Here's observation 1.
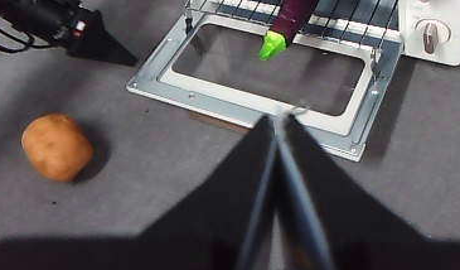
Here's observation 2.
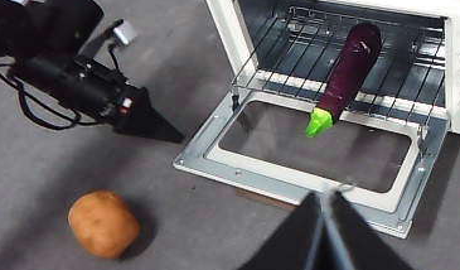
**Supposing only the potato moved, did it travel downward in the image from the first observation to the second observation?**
Yes

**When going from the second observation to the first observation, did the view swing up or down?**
Down

